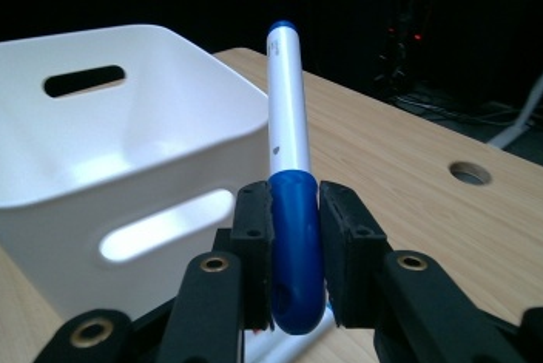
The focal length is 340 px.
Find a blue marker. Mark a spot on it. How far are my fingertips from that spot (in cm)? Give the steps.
Where the fingertips would meet: at (292, 210), depth ≈ 11.2 cm
Blue marker: at (296, 264), depth ≈ 9.0 cm
Forward = object depth - fingertip depth = 9.0 - 11.2 = -2.2 cm
Right of the fingertips ≈ -0.1 cm
Down from the fingertips ≈ 1.3 cm
Total distance = √(forward² + right² + down²) = √((-2.2)² + (-0.1)² + 1.3²) = 2.6 cm
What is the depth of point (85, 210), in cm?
16.1
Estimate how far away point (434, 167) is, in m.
0.419
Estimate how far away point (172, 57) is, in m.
0.357
